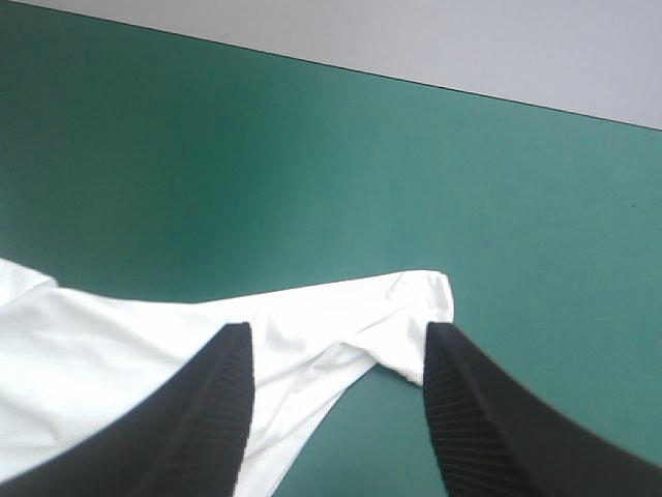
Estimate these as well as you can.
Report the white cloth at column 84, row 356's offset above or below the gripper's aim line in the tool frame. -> down: 18.1 centimetres
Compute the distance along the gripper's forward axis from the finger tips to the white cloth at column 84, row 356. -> approximately 25.7 centimetres
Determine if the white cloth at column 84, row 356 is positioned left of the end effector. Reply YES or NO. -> YES
